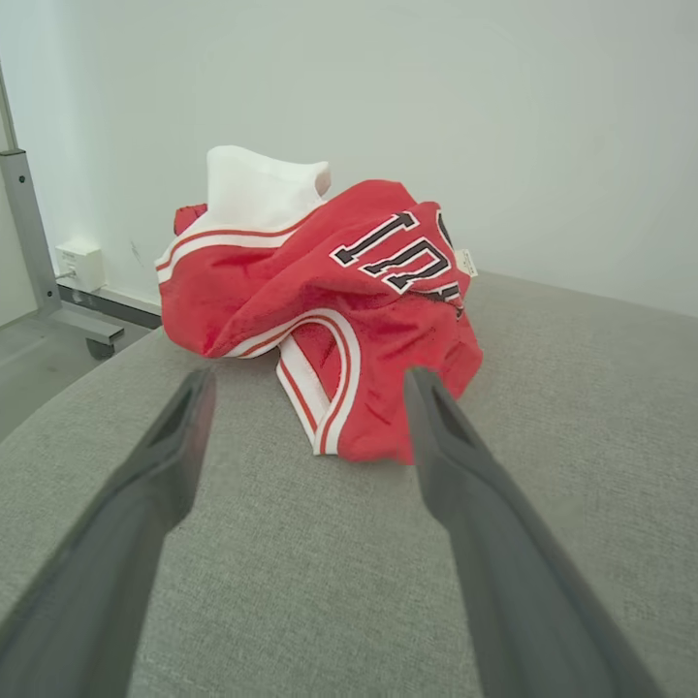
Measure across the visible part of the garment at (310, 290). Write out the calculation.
Physical span ≈ 25.1 cm
Opposite edges: (176, 215), (469, 381)
Apparent span = √((469 - 176)² + (381 - 215)²) = 337 px
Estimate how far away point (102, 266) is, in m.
1.048
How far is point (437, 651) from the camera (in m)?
0.198
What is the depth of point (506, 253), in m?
0.682
